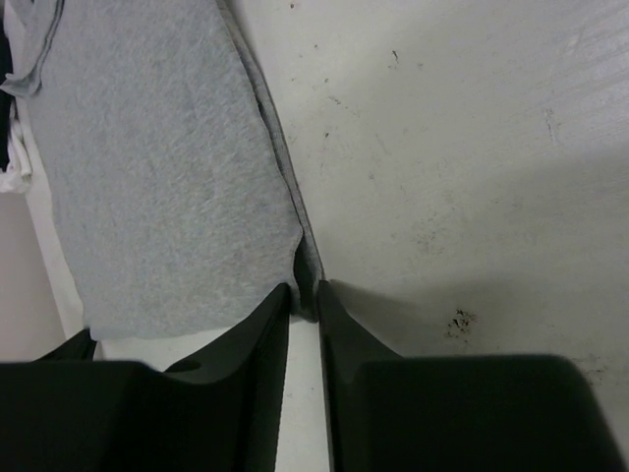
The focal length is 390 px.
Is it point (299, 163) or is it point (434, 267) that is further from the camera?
point (299, 163)

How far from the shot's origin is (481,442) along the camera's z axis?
2.9 centimetres

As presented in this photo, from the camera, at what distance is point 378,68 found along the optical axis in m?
0.114

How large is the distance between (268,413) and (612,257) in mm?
83

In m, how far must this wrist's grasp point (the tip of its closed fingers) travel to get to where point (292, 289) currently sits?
0.007

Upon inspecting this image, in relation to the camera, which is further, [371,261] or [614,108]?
[371,261]

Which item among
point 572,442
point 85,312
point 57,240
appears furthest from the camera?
point 57,240

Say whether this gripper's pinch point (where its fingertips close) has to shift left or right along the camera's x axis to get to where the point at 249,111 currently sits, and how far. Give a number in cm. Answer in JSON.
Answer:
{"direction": "left", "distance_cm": 2.2}

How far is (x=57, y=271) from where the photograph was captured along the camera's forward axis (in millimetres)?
570

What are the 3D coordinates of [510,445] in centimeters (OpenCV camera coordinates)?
(1.5, 1.6, 2.9)

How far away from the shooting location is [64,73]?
1.067 ft

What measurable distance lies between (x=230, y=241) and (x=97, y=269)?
25.1 centimetres

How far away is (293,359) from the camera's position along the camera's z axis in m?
0.176

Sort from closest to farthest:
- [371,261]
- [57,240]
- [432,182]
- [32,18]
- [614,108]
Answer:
[614,108]
[432,182]
[371,261]
[32,18]
[57,240]

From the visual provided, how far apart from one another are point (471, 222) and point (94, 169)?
310 mm

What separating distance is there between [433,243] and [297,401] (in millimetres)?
110

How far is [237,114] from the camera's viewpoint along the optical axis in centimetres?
15.9

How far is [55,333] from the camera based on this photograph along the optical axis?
0.690m

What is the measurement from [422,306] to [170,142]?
0.523ft

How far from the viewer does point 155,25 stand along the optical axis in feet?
0.639

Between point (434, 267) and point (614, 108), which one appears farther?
point (434, 267)

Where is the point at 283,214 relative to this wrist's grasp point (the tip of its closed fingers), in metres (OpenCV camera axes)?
(-0.008, -0.029, 0.005)

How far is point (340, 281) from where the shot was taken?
0.144 meters

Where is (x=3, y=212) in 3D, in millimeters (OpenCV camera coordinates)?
(-558, -48, 681)

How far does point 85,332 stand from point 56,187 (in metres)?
0.169

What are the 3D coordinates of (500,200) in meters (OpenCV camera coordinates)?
(0.047, -0.010, 0.097)

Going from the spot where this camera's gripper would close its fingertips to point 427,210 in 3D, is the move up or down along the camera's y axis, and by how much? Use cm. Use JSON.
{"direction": "up", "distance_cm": 2.8}
